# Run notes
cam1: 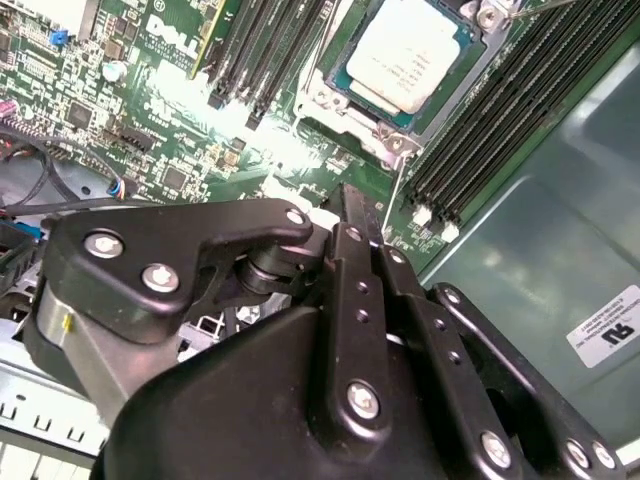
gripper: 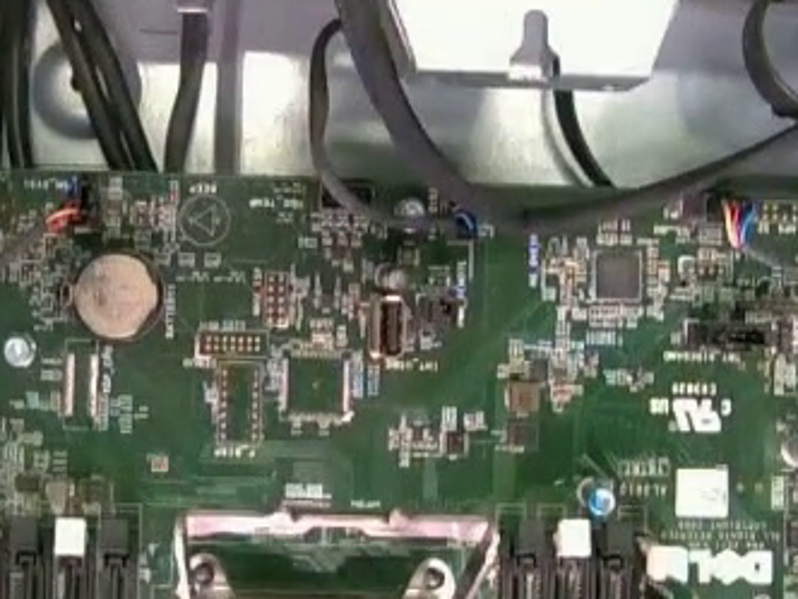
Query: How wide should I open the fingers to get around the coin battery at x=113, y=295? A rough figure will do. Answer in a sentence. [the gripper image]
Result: A gripper closing on the coin battery at x=113, y=295 needs an opening of about 0.02m.
